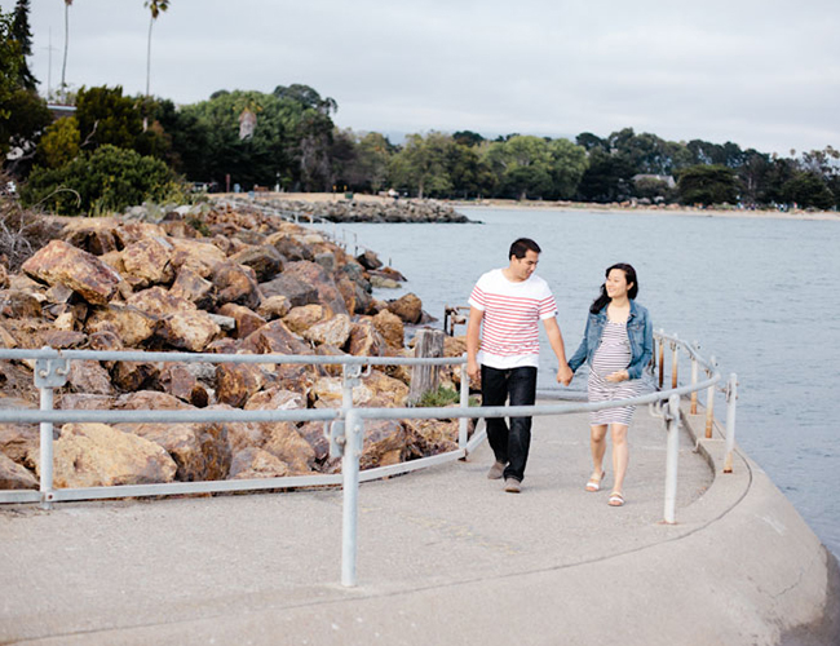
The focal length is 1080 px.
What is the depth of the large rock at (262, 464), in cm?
707.8
